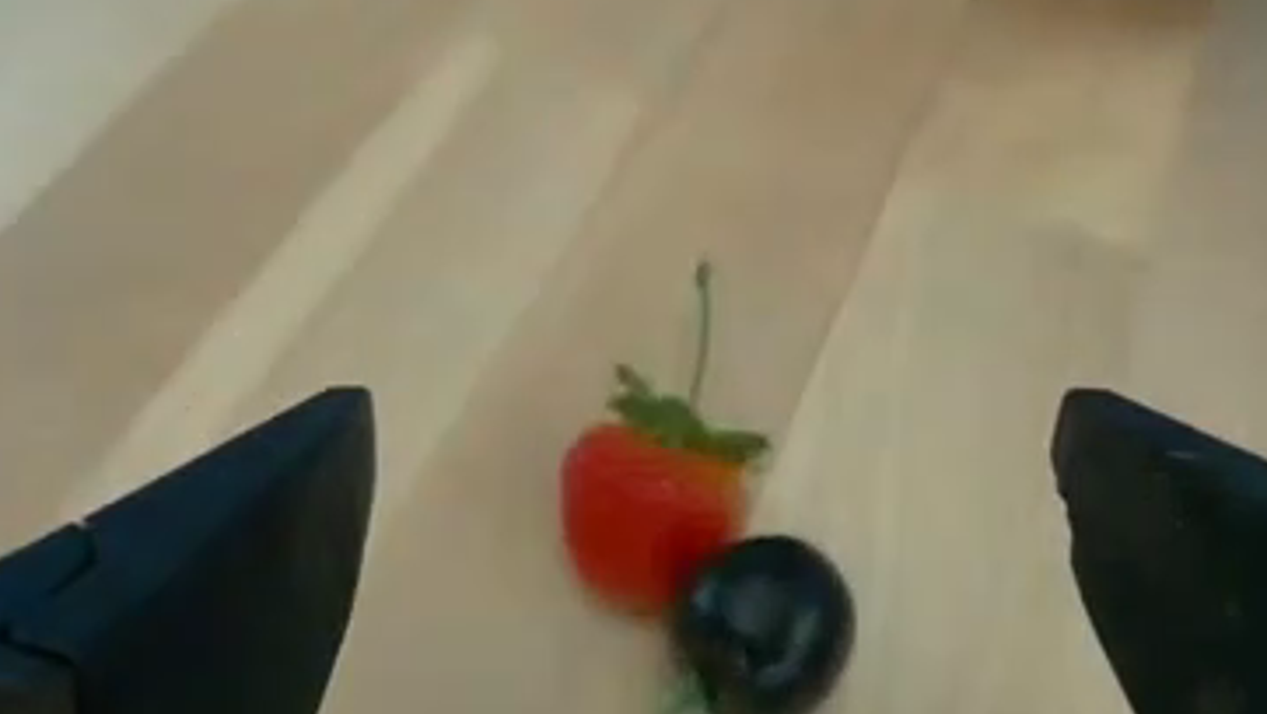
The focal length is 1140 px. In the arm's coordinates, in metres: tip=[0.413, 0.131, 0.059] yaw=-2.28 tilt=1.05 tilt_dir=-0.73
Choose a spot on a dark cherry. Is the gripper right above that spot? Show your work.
Dark cherry: pixel (768, 617)
Where the gripper would land: (641, 680)
Gap right in the picture ~ 0.016 m
Gap up in the picture ~ 0.002 m
Picture right, in the arm's axes = (cos(yaw), sin(yaw)) = (cos(-2.28), sin(-2.28)) = (-0.651, -0.759)
Picture up, in the arm's axes = (-sin(yaw), cos(yaw)) = (0.759, -0.651)
Move = gap right * picture right + gap up * picture up = 0.016 * (-0.651, -0.759) + 0.002 * (0.759, -0.651) = (-0.009, -0.013) m
Goal = tip + move = (0.413, 0.131) + (-0.009, -0.013) = (0.404, 0.118) m
Distance to move = sqrt((-0.009)**2 + (-0.013)**2) = 0.016 m
Lined up (within 0.02 m)? 0.016 < 0.02, so yes
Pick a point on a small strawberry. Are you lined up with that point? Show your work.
Small strawberry: pixel (652, 467)
Where the gripper would land: (641, 680)
Gap right in the picture ~ 0.001 m
Gap up in the picture ~ 0.026 m
Picture right, in the arm's axes = (cos(yaw), sin(yaw)) = (cos(-2.28), sin(-2.28)) = (-0.651, -0.759)
Picture up, in the arm's axes = (-sin(yaw), cos(yaw)) = (0.759, -0.651)
Move = gap right * picture right + gap up * picture up = 0.001 * (-0.651, -0.759) + 0.026 * (0.759, -0.651) = (0.019, -0.018) m
Goal = tip + move = (0.413, 0.131) + (0.019, -0.018) = (0.432, 0.113) m
Distance to move = sqrt(0.019**2 + (-0.018)**2) = 0.026 m
Lined up (within 0.02 m)? 0.026 >= 0.02, so no
